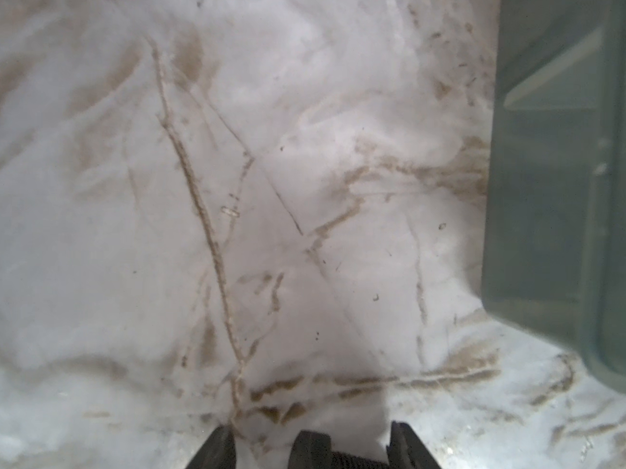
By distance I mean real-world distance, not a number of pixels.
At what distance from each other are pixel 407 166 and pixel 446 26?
1.63 inches

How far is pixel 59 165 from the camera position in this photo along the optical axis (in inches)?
3.75

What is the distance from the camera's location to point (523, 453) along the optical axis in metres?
0.100

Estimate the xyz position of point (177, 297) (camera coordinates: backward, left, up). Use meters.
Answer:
(-0.096, 0.041, -0.018)

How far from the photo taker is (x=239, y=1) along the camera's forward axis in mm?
99

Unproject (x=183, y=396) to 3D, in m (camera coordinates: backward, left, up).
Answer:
(-0.095, 0.039, -0.046)

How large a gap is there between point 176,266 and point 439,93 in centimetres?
9.4

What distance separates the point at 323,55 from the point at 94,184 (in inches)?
3.00

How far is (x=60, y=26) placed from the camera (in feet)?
0.316

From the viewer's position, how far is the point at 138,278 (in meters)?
0.096

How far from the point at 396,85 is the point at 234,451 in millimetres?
112

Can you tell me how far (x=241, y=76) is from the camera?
3.89 inches

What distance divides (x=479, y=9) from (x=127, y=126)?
4.35 inches

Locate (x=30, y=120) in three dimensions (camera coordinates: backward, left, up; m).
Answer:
(-0.095, 0.081, 0.030)

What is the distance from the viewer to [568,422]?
0.101 meters

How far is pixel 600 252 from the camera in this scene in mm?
55

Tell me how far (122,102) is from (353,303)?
8.8 centimetres

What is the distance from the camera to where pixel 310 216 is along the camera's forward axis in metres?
0.099
